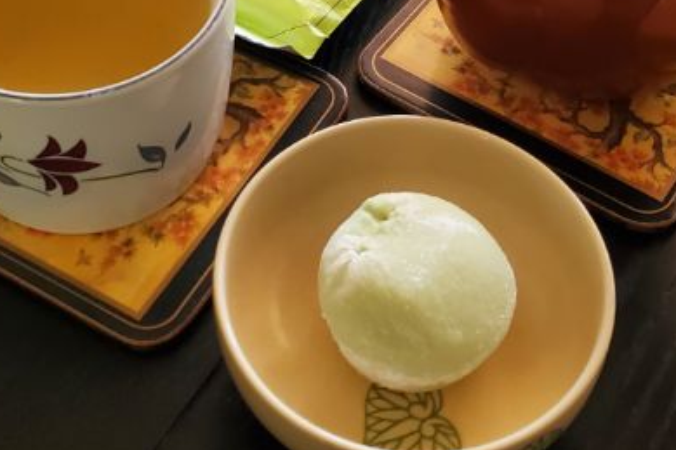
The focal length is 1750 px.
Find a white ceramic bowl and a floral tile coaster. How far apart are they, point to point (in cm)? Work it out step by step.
White ceramic bowl: pixel (311, 357), depth ≈ 47.1 cm
Floral tile coaster: pixel (138, 252), depth ≈ 49.7 cm
Offset across the image ≈ 5.6 cm
Depth offset = 49.7 - 47.1 = 2.6 cm
Distance = sqrt(offset across the image^2 + depth offset^2) = sqrt(5.6^2 + 2.6^2) = 6.2 cm
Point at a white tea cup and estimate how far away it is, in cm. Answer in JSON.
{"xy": [65, 127], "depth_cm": 45.1}
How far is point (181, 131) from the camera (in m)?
0.479
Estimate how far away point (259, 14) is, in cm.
55.7
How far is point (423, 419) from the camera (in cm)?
45.9
